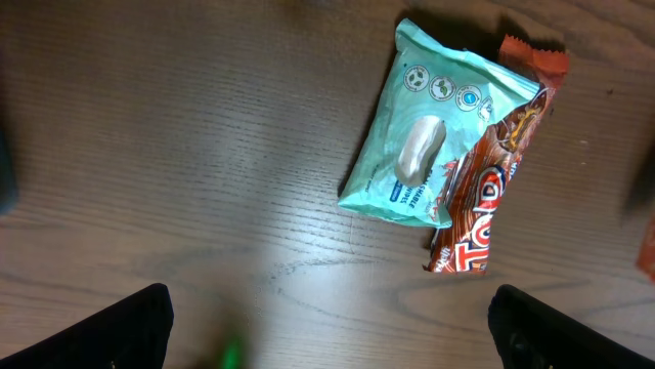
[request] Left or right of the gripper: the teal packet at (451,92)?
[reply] Right.
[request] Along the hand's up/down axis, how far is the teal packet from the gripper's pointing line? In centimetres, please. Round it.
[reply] Up 4 centimeters.
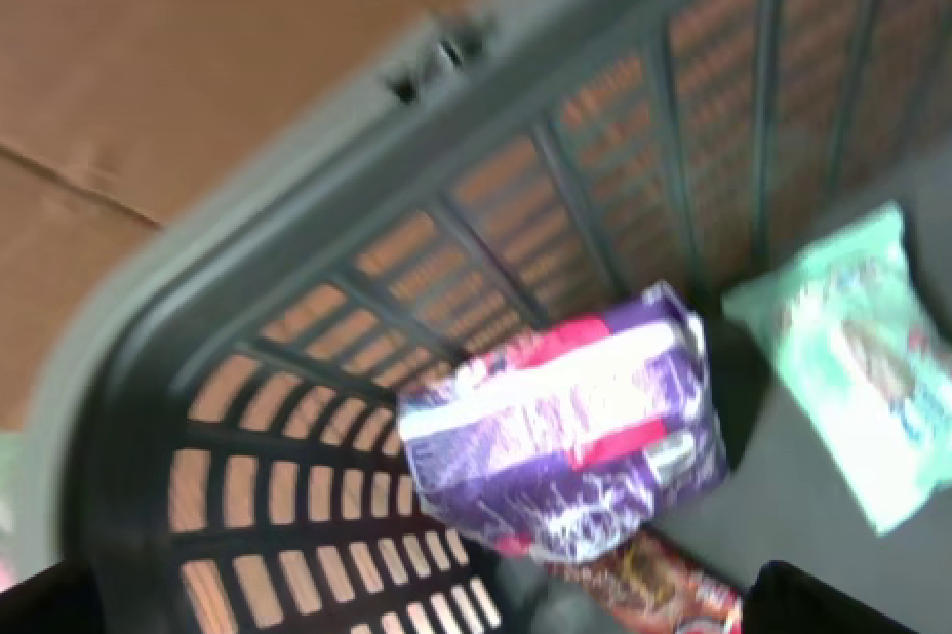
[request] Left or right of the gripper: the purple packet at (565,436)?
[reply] Right.
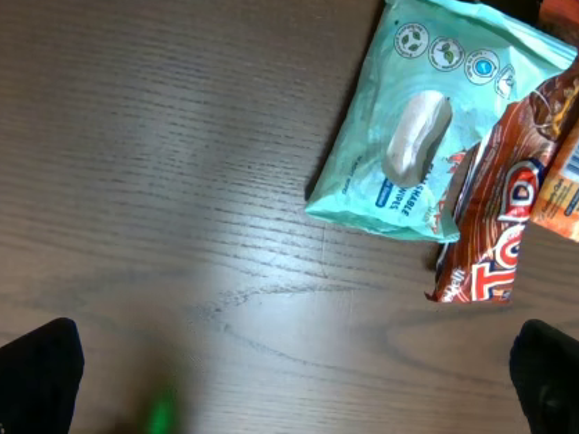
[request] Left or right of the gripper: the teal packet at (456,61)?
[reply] Right.
